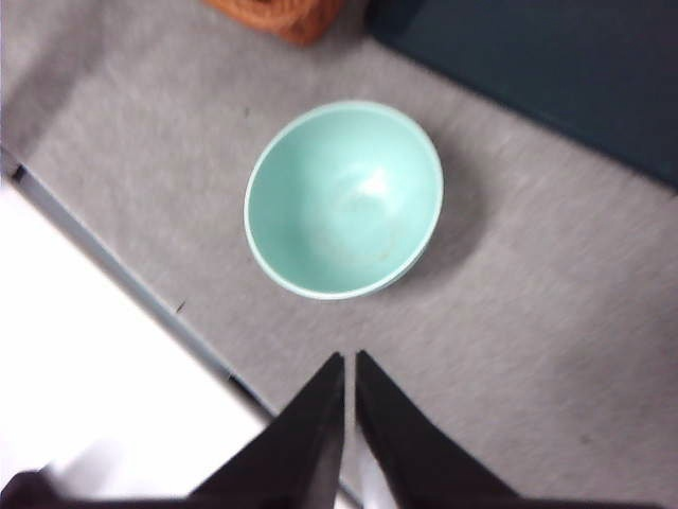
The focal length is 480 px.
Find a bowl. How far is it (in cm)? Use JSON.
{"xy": [344, 202], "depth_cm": 33.2}
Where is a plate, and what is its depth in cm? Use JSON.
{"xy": [551, 65], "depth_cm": 31.9}
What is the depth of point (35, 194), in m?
0.423
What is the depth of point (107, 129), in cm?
41.4
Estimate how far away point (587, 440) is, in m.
0.261
